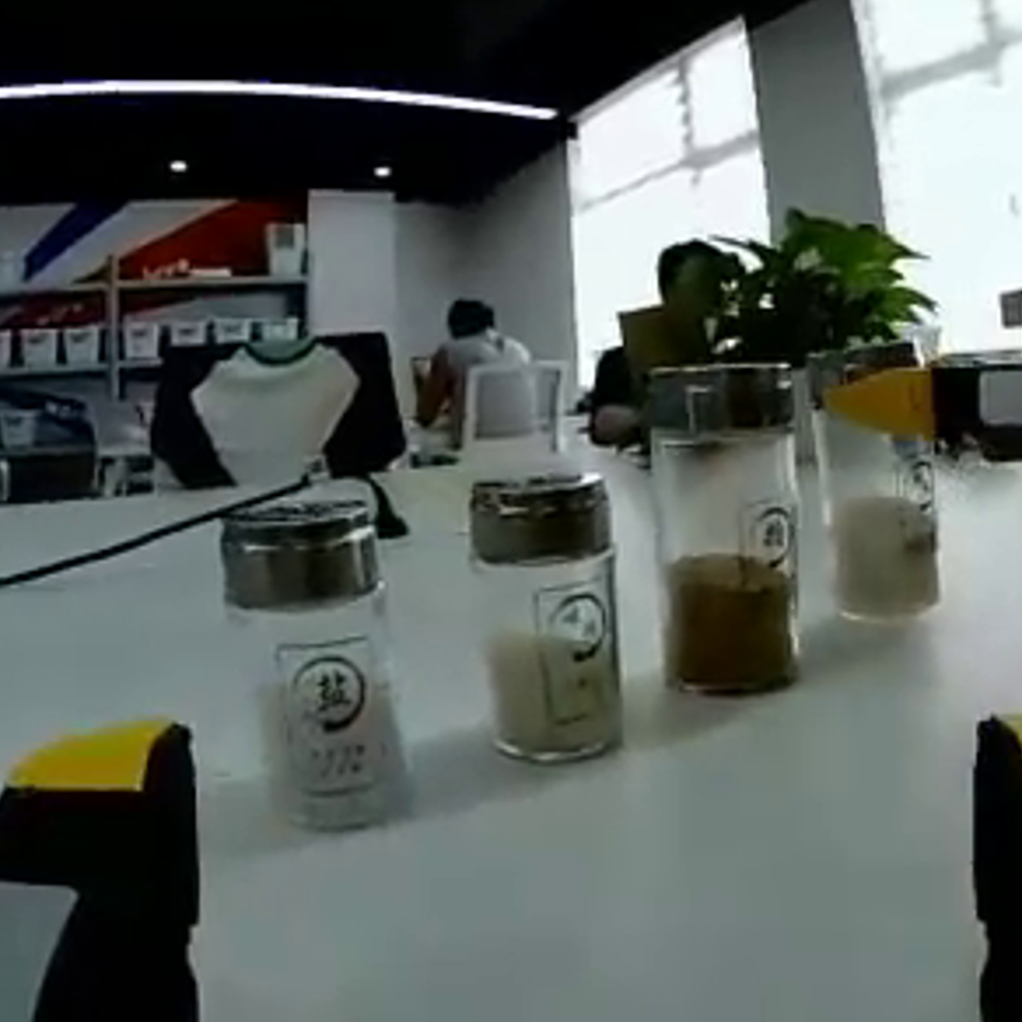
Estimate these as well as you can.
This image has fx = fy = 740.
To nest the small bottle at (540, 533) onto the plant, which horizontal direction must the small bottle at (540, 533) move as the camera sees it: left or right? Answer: right
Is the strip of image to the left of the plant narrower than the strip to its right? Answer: no
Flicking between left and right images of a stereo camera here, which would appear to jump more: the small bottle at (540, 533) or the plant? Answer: the small bottle
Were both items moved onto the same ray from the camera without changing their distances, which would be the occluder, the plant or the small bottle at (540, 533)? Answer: the small bottle
